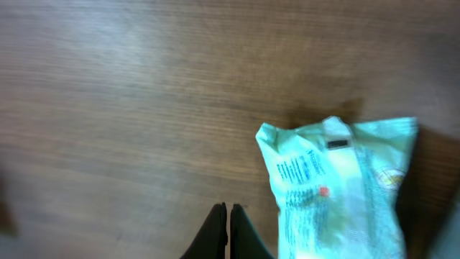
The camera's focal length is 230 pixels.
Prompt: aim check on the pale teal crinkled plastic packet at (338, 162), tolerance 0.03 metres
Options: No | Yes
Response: No

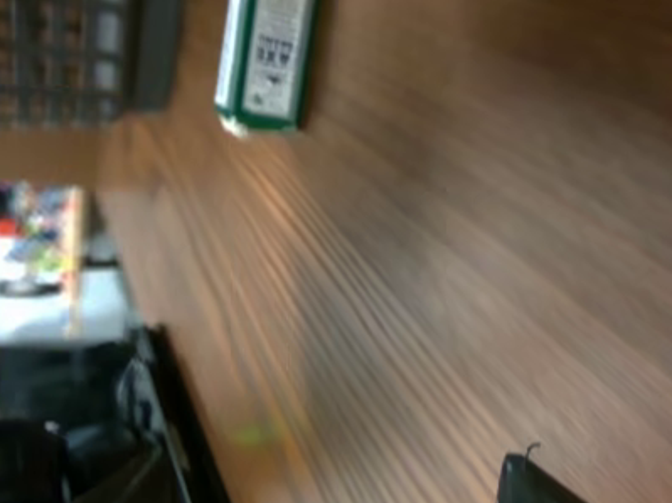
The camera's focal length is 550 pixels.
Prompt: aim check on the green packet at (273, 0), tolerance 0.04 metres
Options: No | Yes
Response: No

